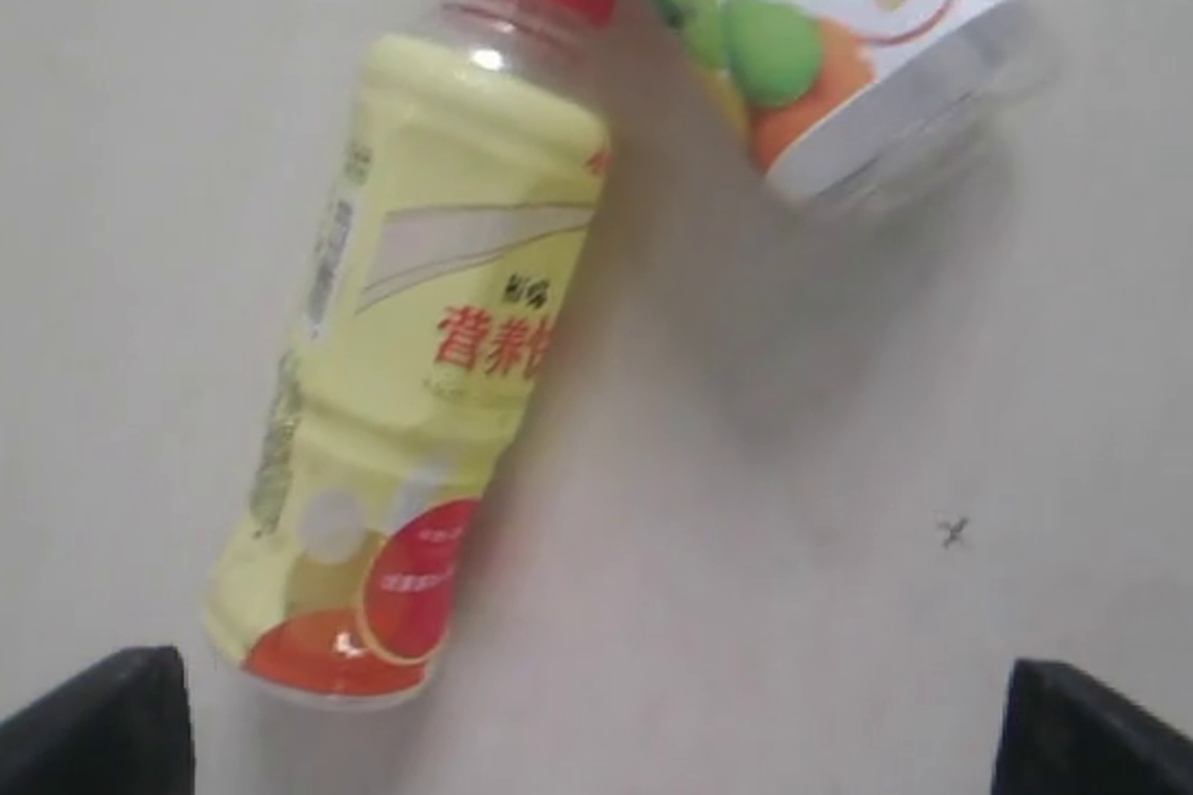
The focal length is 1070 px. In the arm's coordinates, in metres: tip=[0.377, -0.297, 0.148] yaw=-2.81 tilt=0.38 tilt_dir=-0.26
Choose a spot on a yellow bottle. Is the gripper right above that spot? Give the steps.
Yellow bottle: pixel (414, 388)
Going straight down, the gripper lands at: (810, 477)
Gap right in the picture ≈ -0.085 m
Gap up in the picture ≈ 0.025 m
Picture right, in the arm's axes = (cos(yaw), sin(yaw)) = (cos(-2.81), sin(-2.81)) = (-0.946, -0.326)
Picture up, in the arm's axes = (-sin(yaw), cos(yaw)) = (0.326, -0.946)
Move = gap right × picture right + gap up × picture up = -0.085 × (-0.946, -0.326) + 0.025 × (0.326, -0.946) = (0.089, 0.004) m
Goal = tip + move = (0.377, -0.297) + (0.089, 0.004) = (0.466, -0.293) m
Length of the move = √(0.089² + 0.004²) = 0.089 m
Lined up (within 0.02 m)? 0.089 ≥ 0.02, so no
